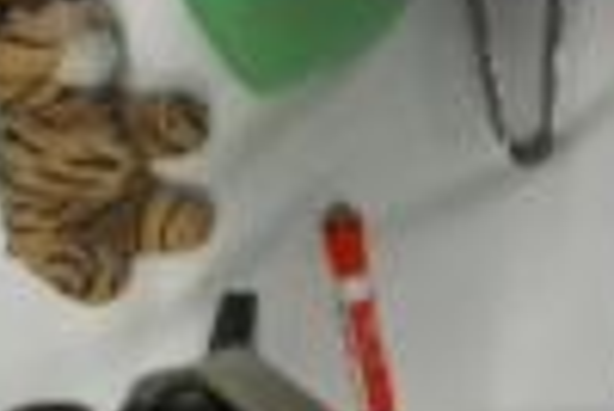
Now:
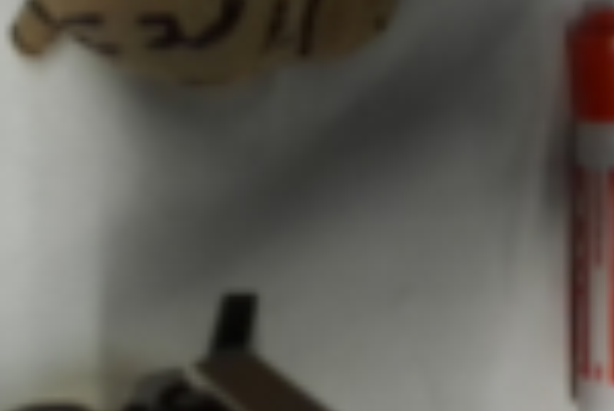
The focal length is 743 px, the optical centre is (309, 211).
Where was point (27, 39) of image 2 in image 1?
[13, 253]
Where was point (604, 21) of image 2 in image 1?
[337, 222]
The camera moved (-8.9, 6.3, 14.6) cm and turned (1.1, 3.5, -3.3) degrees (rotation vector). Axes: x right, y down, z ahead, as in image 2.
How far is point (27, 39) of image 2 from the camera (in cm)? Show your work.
In image 1: (13, 253)
Lens distortion: small
Without the rotation = (13, 253) rotated by (-1.1, -3.5, 3.3) degrees = (-44, 250)
Disparity in y = 250 - 39 = 211 px
Pixels from centre = 250 - 211 = 39 px
Depth = (focal length * move down - pixels from centre * move ahead) / disparity = (743 * 6.3 - 39 * 14.6) / 211 = (4680.9 - 569.4) / 211 = 4111.5 / 211 = 19.5 cm
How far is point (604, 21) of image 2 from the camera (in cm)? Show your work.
In image 1: (337, 222)
Lens distortion: small
Without the rotation = (337, 222) rotated by (-1.1, -3.5, 3.3) degrees = (291, 237)
Disparity in x = 291 - 604 = -313 px
Pixels from centre = 291 - 309 = -18 px
Depth = (focal length * move right - pixels from centre * move ahead) / disparity = (743 * (-8.9) - (-18) * 14.6) / (-313) = (-6612.7 - (-262.8)) / (-313) = -6349.9 / (-313) = 20.3 cm
